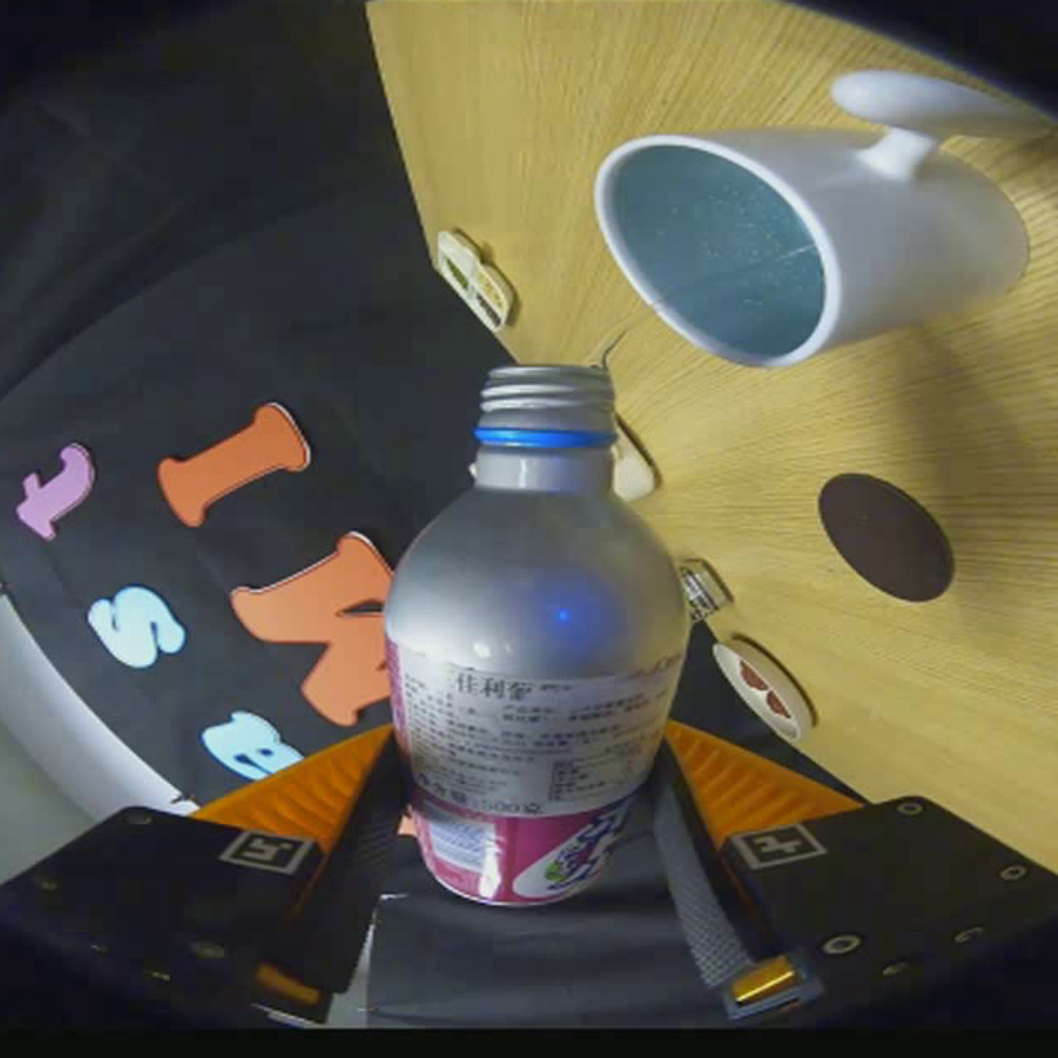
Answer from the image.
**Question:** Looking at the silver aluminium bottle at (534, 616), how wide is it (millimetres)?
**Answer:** 60 mm

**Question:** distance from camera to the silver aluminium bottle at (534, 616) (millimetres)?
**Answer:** 93 mm

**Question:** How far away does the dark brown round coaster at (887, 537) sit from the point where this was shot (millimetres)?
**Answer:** 282 mm

